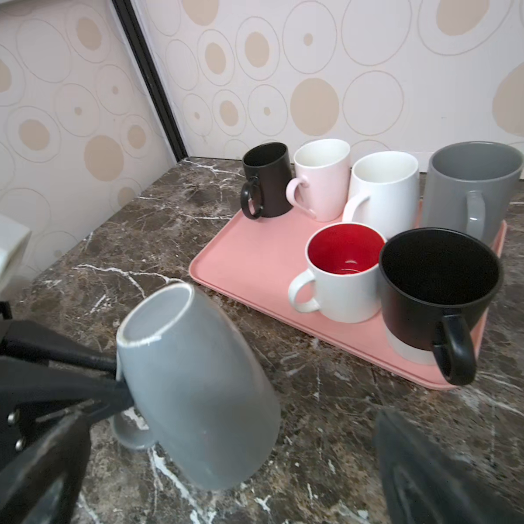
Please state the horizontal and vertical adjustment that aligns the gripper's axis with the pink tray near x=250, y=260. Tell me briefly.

Move 3.5 cm right and 12.7 cm down.

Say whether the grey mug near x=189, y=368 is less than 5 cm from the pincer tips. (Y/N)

N

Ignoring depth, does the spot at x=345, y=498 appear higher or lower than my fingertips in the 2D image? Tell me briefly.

In the 2D image, the spot at x=345, y=498 appears lower than the fingertips.

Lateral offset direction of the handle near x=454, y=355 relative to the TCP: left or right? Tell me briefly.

I'm going with right.

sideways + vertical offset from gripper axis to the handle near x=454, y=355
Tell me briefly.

You'd move 16.6 cm right and 6.9 cm down.

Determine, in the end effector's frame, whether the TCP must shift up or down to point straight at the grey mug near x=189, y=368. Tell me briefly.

Move the gripper down.

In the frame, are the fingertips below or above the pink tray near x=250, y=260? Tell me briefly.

The fingertips appear below the pink tray near x=250, y=260 in the frame.

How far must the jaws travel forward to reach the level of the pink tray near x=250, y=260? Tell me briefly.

Close to 35.6 cm.

